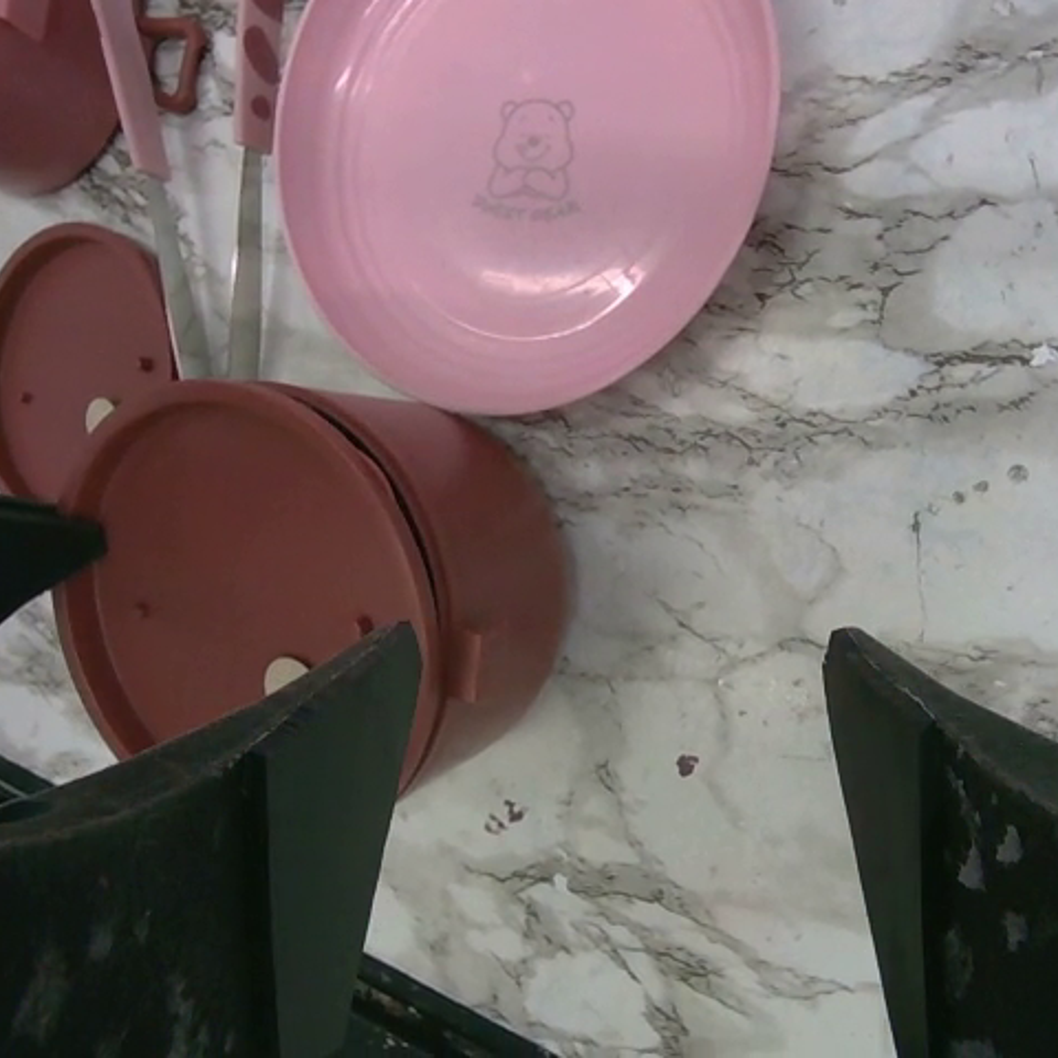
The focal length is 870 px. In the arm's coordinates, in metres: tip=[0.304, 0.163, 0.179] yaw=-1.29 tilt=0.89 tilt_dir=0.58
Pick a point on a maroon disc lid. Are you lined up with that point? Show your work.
Maroon disc lid: pixel (69, 336)
Where the gripper would land, going straight down: (804, 576)
Gap right in the picture ≈ -0.351 m
Gap up in the picture ≈ 0.113 m
Picture right, in the arm's axes = (cos(yaw), sin(yaw)) = (cos(-1.29), sin(-1.29)) = (0.277, -0.961)
Picture up, in the arm's axes = (-sin(yaw), cos(yaw)) = (0.961, 0.277)
Move = gap right × picture right + gap up × picture up = -0.351 × (0.277, -0.961) + 0.113 × (0.961, 0.277) = (0.011, 0.369) m
Target = tip + move = (0.304, 0.163) + (0.011, 0.369) = (0.315, 0.532) m
Distance to move = √(0.011² + 0.369²) = 0.369 m
Lined up (within 0.02 m)? 0.369 ≥ 0.02, so no
